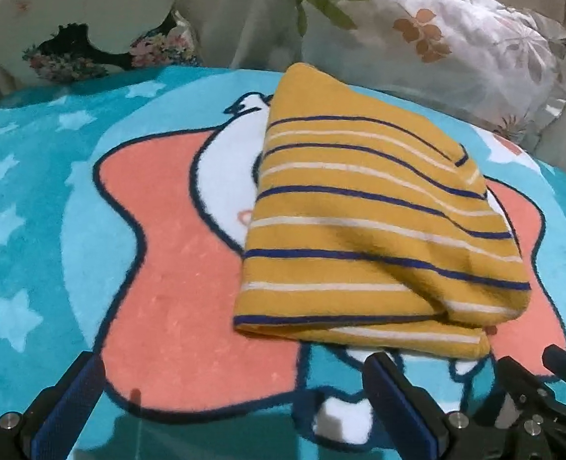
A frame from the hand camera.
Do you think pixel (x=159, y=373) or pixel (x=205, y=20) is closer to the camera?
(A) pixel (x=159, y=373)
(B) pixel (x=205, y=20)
A
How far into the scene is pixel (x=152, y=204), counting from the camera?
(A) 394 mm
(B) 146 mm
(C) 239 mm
C
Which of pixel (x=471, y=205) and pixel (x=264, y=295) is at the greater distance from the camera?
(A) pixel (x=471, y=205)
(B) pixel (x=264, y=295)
A
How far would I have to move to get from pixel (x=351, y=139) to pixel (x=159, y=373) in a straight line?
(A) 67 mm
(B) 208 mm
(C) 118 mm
B
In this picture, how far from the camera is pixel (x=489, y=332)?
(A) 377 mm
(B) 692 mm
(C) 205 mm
C
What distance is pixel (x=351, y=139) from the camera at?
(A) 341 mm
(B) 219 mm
B
